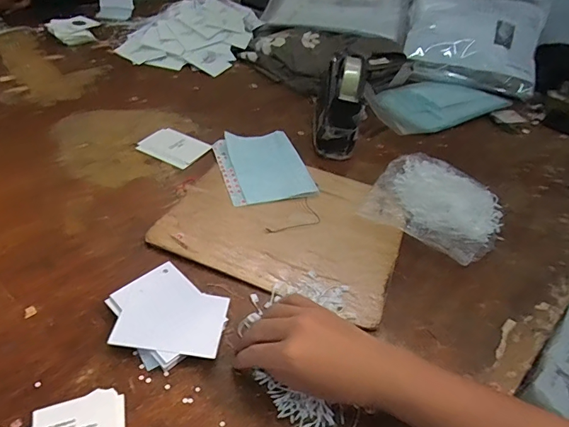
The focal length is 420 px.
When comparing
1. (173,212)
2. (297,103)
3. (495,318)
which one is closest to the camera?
(495,318)

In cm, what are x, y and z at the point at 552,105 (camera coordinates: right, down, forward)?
(56.4, -22.8, 88.9)

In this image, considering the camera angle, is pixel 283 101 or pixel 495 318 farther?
pixel 283 101

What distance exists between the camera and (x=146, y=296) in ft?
1.401

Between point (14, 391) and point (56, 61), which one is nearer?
point (14, 391)

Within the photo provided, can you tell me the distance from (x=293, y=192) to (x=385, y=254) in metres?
0.153

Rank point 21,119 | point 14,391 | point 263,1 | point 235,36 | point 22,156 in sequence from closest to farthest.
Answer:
1. point 14,391
2. point 22,156
3. point 21,119
4. point 235,36
5. point 263,1

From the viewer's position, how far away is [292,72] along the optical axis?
871 mm

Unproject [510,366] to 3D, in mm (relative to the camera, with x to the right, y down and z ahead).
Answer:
(231, 156, 430)

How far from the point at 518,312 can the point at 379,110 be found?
42.2 cm

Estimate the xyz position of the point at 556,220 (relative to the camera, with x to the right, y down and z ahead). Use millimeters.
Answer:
(401, 10, 622)

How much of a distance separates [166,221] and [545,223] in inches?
21.13

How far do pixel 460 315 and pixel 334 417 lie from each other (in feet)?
0.641

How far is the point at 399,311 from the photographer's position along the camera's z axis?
46.1 centimetres

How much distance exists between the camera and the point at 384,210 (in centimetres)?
56.3

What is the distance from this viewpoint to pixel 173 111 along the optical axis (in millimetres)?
737

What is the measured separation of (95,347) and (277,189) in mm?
303

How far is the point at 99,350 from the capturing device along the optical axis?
39.6 cm

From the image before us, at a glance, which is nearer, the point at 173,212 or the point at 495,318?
the point at 495,318

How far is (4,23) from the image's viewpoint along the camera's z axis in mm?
912

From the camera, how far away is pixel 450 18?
99.7 centimetres

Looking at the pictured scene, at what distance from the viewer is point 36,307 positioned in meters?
0.422

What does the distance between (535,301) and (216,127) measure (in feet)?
1.720
